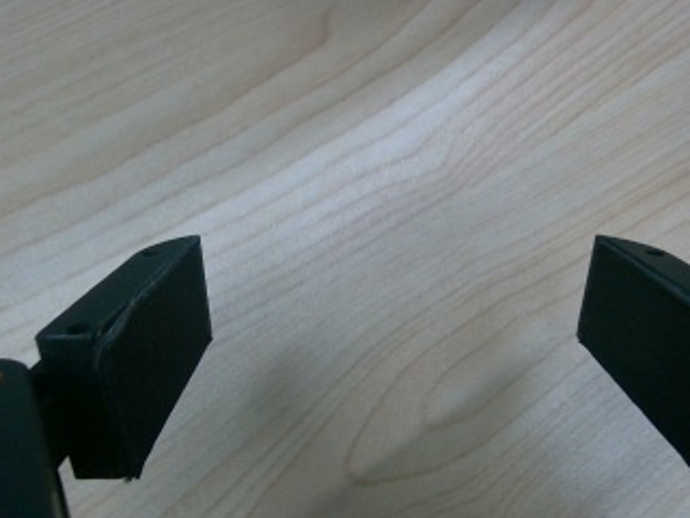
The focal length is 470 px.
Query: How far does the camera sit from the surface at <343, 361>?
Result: The surface at <343, 361> appears at a camera distance of 12.1 centimetres.
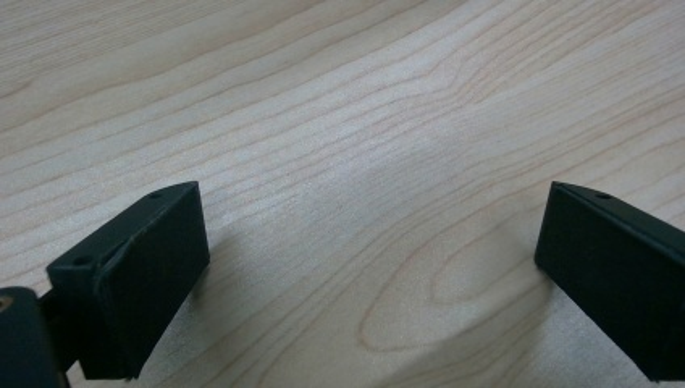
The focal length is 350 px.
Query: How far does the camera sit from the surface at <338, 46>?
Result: The surface at <338, 46> appears at a camera distance of 13.1 centimetres.
